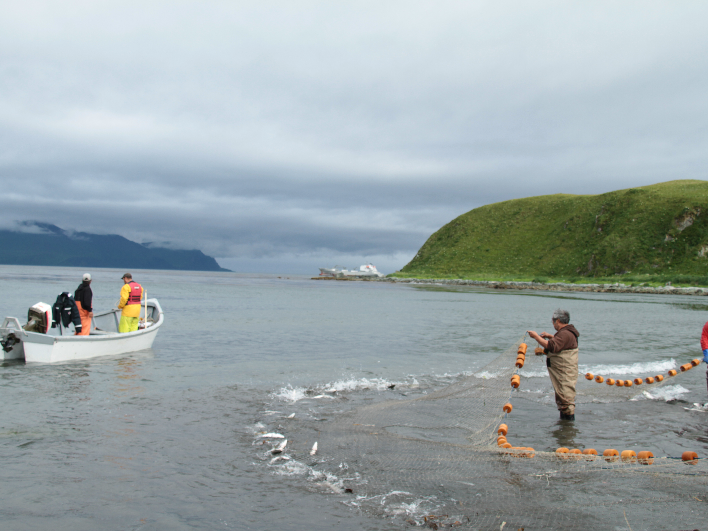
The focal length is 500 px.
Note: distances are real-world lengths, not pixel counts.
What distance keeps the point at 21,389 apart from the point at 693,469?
1315 cm

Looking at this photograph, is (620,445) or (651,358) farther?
(651,358)

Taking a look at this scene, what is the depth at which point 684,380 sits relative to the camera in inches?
549

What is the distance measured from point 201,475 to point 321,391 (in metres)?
5.50

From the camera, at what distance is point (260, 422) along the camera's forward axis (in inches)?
368

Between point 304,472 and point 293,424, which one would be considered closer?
point 304,472

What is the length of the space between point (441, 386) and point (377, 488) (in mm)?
7088

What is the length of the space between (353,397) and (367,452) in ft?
13.7

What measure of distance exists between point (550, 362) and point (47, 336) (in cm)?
1328

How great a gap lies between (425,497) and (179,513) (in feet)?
9.37

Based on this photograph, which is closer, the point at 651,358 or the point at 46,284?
the point at 651,358

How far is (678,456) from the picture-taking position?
303 inches

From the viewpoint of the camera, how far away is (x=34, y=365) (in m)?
14.4

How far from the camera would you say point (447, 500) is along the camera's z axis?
19.2 ft

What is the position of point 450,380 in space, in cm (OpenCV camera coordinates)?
(269, 322, 1397)

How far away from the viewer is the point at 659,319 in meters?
34.2

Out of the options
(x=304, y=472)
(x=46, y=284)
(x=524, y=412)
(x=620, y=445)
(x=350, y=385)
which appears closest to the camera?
(x=304, y=472)

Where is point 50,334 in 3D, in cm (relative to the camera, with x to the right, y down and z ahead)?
(-992, 225, 1626)

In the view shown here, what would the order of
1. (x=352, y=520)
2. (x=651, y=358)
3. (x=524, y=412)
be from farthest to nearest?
1. (x=651, y=358)
2. (x=524, y=412)
3. (x=352, y=520)

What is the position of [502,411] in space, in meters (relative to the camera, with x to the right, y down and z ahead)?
(2.72, 2.70, 9.22)

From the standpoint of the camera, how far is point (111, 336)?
16245mm

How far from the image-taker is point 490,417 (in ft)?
29.9

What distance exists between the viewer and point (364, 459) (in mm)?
7320
